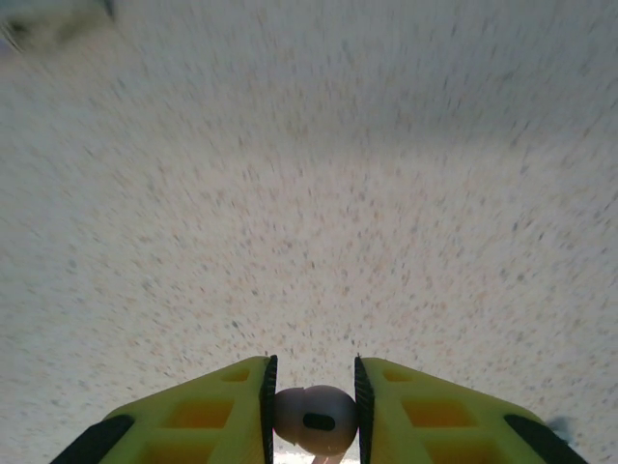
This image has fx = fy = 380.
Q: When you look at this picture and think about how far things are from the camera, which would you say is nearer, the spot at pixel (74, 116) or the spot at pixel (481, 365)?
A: the spot at pixel (481, 365)
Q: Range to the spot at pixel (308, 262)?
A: roughly 25.7 centimetres
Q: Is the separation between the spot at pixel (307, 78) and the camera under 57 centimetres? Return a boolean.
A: true
